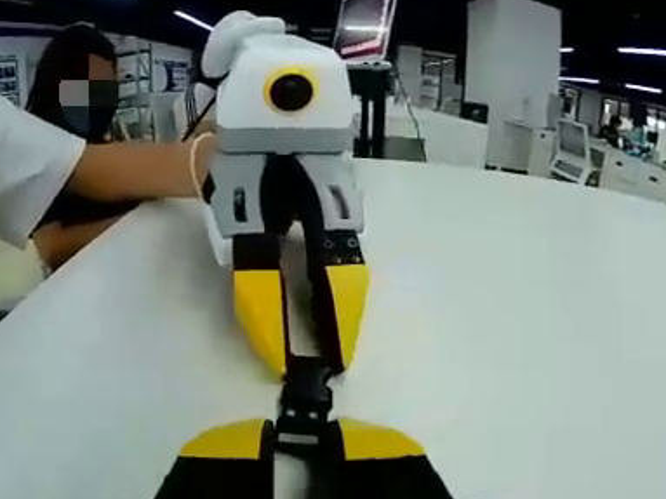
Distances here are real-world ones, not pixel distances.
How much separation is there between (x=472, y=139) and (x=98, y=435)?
2.212 m

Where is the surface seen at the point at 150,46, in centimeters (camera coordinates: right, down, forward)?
(-291.4, -340.2, 477.6)

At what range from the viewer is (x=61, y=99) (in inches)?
21.65

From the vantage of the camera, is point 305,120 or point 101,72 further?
point 101,72

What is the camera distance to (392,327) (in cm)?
20.1

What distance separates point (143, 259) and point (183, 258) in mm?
32

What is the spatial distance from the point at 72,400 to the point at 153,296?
0.308 ft

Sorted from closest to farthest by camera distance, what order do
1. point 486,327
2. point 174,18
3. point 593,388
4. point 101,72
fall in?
point 593,388 < point 486,327 < point 101,72 < point 174,18

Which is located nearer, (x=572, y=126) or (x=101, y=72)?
(x=101, y=72)

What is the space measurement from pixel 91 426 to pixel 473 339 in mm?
198

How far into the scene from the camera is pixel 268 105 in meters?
0.175

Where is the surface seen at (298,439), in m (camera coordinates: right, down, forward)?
(-0.011, 0.066, 0.115)

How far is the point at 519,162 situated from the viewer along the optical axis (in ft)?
13.624

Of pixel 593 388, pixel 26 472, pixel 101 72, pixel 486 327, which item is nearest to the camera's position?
pixel 26 472

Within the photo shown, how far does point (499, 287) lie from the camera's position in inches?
9.65

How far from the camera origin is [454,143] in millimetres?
2013

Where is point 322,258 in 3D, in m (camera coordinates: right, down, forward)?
(-0.005, 0.004, 0.173)

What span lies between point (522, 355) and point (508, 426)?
0.054 metres

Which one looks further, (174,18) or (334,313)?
(174,18)

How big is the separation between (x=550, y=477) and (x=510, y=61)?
5081 millimetres

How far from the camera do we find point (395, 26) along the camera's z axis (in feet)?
2.317

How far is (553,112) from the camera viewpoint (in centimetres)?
335.6

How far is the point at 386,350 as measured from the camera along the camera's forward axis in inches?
7.17
